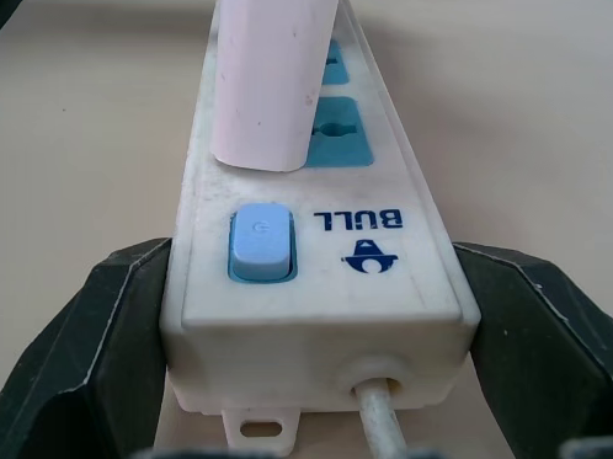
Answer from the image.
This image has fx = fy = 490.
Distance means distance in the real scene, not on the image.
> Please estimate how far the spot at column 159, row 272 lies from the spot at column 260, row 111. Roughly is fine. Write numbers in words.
thirty-seven millimetres
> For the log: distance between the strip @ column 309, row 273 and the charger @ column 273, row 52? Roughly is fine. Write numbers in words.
forty-two millimetres
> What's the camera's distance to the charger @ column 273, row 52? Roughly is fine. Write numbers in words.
eighty-nine millimetres
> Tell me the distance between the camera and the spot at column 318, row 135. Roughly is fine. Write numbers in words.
one hundred eighteen millimetres
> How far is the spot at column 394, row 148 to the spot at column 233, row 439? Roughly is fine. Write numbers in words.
seventy-four millimetres
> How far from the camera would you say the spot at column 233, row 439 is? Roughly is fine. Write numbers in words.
one hundred millimetres
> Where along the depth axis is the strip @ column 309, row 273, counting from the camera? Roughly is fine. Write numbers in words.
eighty-eight millimetres
